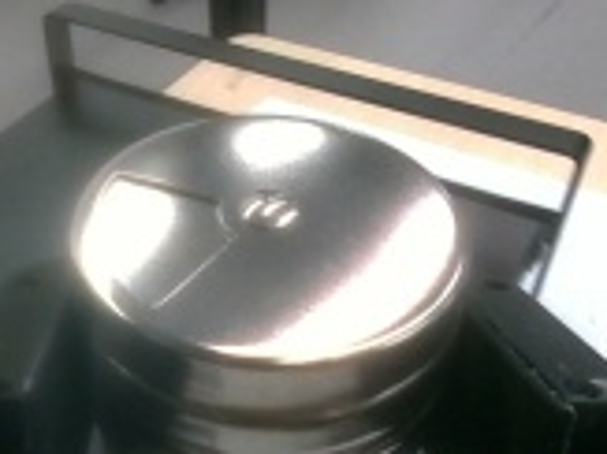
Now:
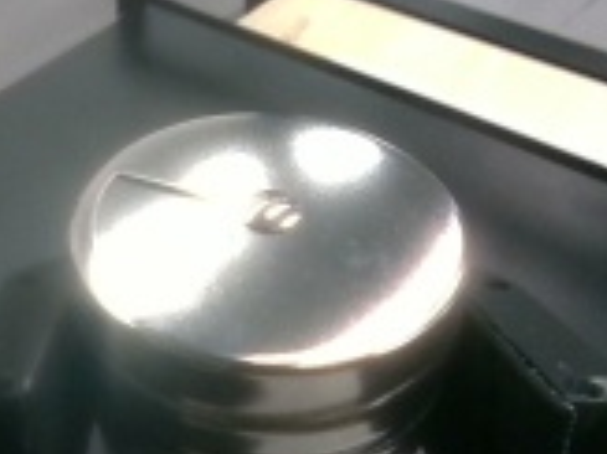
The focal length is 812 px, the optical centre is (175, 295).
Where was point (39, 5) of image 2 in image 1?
[19, 68]
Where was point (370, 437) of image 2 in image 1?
on the gripper
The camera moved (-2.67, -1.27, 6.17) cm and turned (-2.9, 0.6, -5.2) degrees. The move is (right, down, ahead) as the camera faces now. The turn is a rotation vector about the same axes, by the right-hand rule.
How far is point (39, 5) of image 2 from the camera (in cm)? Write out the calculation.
In image 1: (19, 68)
Lens distortion: small
With the camera's turn undone = (19, 68) rotated by (2.9, -0.6, 5.2) degrees = (31, 9)
Parallax in x = 31 - 39 = -8 px, too small to triangulate
Depth by eye: about 190.8 cm
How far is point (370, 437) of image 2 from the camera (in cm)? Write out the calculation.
In image 1: it moves with the camera, so can't triangulate
Depth by eye: about 7.0 cm
